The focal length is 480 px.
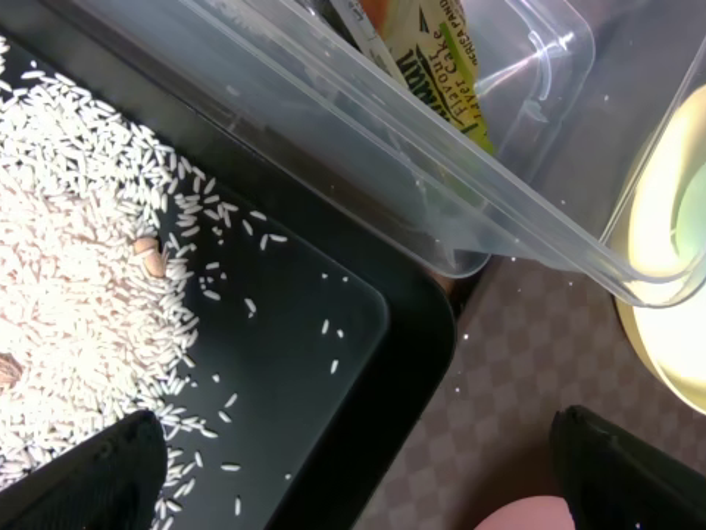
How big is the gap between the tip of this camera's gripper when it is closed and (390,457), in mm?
96

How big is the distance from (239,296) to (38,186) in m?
0.08

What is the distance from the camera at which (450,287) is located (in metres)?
0.21

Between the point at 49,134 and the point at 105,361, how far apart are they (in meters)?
0.08

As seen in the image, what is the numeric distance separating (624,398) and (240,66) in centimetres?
24.7

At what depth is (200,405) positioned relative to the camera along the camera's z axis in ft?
0.61

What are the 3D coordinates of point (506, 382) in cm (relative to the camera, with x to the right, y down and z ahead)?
(7.4, 5.6, 23.0)

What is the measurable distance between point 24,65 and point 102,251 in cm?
6.8

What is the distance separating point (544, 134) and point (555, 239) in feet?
0.43

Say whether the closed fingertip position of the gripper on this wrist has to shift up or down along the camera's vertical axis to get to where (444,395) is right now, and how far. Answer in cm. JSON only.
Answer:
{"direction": "down", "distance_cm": 2.6}

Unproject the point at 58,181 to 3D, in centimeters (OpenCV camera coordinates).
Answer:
(-10.4, -2.9, 16.8)

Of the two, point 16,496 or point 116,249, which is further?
point 116,249

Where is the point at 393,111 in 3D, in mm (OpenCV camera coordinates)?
(8, -32, 99)

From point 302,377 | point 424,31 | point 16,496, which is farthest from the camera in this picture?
point 302,377

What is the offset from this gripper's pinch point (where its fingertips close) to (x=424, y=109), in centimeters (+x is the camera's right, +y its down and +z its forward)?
(1.5, -6.6, 0.2)

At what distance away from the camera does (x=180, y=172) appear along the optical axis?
180 millimetres

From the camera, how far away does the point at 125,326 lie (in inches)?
6.95

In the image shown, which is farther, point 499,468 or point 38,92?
point 499,468

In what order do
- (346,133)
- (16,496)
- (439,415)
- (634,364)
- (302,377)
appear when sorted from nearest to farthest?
(16,496), (346,133), (302,377), (439,415), (634,364)

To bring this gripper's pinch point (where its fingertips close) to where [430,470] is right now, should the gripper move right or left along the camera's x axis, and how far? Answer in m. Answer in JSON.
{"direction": "right", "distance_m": 0.036}

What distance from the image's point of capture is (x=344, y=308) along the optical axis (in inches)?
7.99

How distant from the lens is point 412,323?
20.0 cm

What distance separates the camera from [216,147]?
0.17 m

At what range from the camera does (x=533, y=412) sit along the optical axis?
23.5 cm

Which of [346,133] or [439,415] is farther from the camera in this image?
[439,415]

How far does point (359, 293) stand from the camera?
0.20 m

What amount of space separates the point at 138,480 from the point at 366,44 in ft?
0.46
